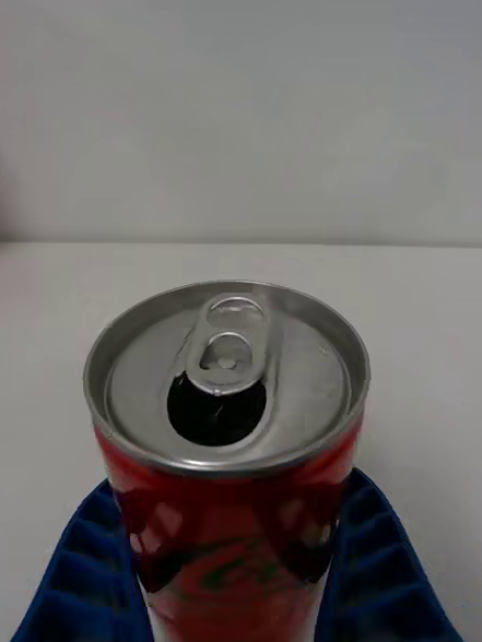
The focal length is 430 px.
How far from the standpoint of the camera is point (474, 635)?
12.7 cm

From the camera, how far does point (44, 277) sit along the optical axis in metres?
0.303

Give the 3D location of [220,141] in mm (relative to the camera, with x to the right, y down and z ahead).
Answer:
(-14, -122, 294)

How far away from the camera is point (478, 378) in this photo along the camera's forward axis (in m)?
0.214

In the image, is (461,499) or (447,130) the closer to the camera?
(461,499)

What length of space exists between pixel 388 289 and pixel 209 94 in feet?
0.559

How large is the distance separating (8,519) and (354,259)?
10.18 inches

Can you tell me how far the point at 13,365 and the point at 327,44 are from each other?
258 mm

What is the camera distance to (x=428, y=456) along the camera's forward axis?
17.8 centimetres

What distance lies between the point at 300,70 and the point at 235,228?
11.4 centimetres

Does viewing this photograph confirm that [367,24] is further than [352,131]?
No

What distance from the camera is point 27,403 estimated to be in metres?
0.207

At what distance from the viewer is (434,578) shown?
14.1cm

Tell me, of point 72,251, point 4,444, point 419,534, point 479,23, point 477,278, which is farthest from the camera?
point 72,251

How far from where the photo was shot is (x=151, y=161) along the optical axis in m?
0.305

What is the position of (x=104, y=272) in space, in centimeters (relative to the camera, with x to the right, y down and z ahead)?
(-9.8, -3.5, 30.6)

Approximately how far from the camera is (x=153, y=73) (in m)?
0.272

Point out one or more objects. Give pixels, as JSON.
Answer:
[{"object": "aluminum can", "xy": [226, 458]}]
